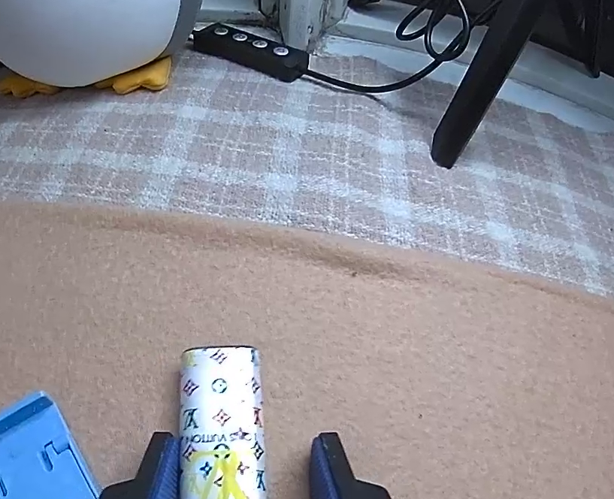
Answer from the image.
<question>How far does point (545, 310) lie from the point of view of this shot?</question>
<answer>~166 mm</answer>
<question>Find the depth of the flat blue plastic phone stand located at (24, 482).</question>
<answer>~99 mm</answer>
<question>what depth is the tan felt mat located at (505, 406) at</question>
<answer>~139 mm</answer>
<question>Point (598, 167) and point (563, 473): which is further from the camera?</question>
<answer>point (598, 167)</answer>
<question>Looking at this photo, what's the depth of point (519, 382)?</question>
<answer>~145 mm</answer>
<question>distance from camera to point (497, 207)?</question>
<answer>~201 mm</answer>
